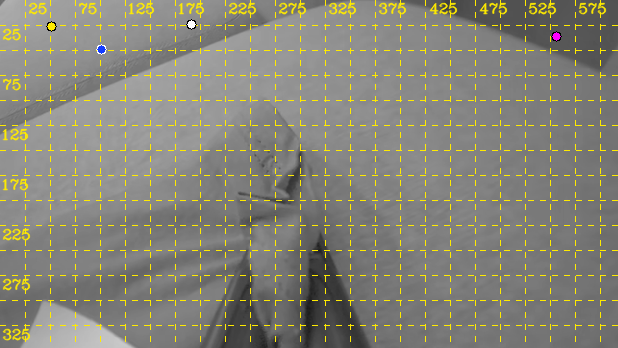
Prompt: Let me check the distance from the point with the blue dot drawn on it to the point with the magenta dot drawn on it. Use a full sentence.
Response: In the real scene, the point with the blue dot drawn on it and the point with the magenta dot drawn on it are separated by 65.9 cm, point to point.

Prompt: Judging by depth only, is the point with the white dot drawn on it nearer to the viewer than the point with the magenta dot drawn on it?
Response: Yes.

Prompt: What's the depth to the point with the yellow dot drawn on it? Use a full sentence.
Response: Relative to the camera, the point with the yellow dot drawn on it sits at a depth of 41.3 cm.

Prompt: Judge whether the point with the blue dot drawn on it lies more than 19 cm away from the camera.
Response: Yes.

